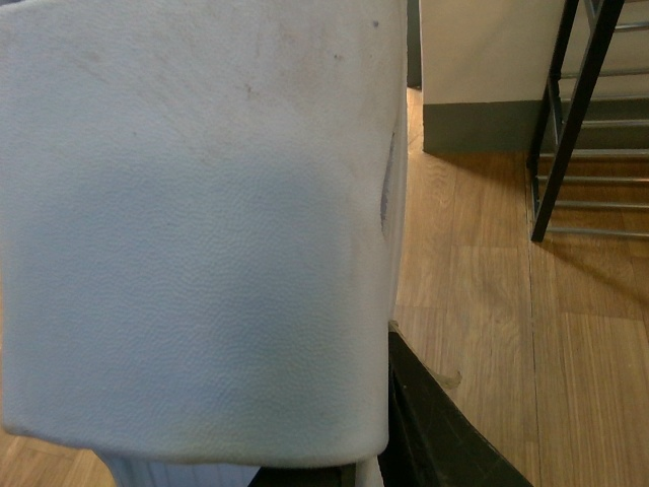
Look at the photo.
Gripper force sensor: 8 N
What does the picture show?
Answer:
A large, pale, scuffed leathery surface fills much of the view, with a wood-look floor and a black-framed rack with metal bars beside it.
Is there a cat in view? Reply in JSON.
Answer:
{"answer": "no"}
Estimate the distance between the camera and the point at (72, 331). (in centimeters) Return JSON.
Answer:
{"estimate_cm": 6.1}
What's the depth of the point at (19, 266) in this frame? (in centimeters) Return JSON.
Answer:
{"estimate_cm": 6.3}
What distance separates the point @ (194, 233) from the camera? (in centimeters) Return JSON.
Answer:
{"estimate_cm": 6.0}
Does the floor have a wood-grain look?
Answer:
Yes, it does.
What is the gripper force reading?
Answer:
The gripper force reading is 8 N.
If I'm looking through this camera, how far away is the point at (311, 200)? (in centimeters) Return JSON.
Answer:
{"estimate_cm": 6.2}
